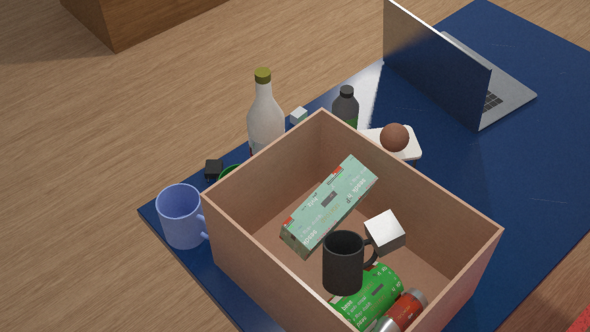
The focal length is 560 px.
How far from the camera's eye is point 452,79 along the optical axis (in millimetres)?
1289

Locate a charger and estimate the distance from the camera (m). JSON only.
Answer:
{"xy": [213, 169], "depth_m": 1.242}

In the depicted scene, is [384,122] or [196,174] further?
[384,122]

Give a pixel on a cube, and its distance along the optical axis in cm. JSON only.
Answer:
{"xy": [384, 233], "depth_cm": 90.7}

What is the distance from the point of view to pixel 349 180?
0.970 metres

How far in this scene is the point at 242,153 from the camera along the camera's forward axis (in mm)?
1299

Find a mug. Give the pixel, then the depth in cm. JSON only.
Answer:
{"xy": [344, 267], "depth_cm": 91.7}

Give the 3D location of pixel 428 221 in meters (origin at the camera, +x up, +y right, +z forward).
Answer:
(-0.100, 0.243, 1.023)

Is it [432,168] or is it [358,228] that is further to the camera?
[432,168]

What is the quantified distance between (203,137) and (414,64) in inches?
46.08

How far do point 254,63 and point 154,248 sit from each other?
106.4 cm

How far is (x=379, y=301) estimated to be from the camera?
96.3 centimetres

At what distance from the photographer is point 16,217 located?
2073mm

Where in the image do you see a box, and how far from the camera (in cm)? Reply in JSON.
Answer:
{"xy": [327, 207], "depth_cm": 95.0}

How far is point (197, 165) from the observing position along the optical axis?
7.329 feet

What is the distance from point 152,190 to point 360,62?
1143 millimetres

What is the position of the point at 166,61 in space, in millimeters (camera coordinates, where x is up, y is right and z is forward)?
(494, -610, 2660)

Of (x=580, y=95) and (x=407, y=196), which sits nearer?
(x=407, y=196)

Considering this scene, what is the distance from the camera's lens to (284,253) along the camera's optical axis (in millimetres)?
1118

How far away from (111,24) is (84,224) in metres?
1.022

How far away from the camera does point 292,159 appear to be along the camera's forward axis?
1.099 metres
